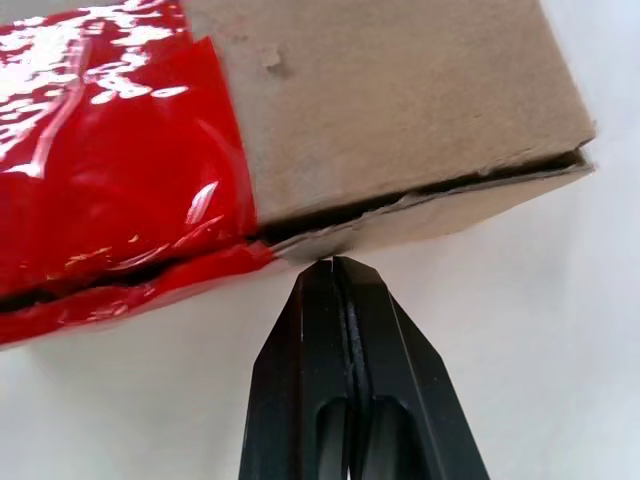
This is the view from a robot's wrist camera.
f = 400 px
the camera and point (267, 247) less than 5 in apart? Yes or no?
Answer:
Yes.
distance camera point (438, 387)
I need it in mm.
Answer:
~60 mm.
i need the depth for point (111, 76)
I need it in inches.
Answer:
~2.9 in.
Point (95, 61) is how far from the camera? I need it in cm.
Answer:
~7.6 cm.
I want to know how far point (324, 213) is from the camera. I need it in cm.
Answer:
~6.6 cm.
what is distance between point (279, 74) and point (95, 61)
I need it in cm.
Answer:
~3.7 cm.
